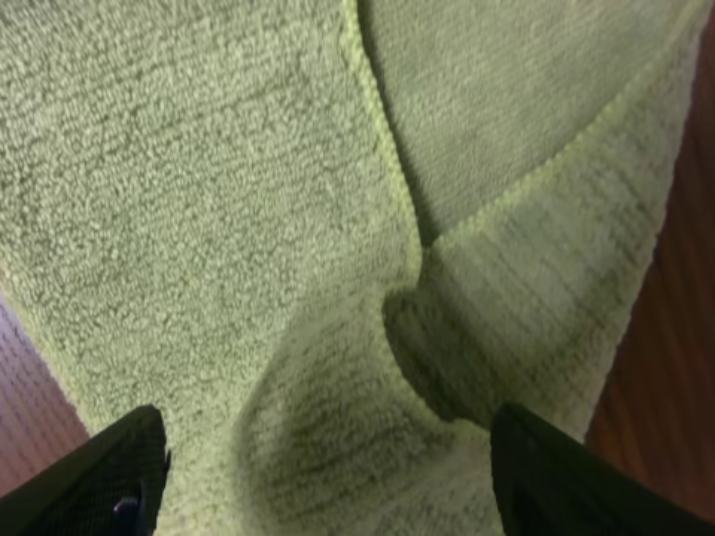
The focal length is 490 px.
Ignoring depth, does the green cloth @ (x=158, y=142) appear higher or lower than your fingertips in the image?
The green cloth @ (x=158, y=142) is higher in the image.

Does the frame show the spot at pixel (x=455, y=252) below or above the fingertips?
The spot at pixel (x=455, y=252) appears above the fingertips in the frame.

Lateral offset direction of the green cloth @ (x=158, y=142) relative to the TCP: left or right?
Easy: left.

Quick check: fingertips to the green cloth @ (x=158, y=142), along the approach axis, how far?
The green cloth @ (x=158, y=142) is 5.7cm ahead.

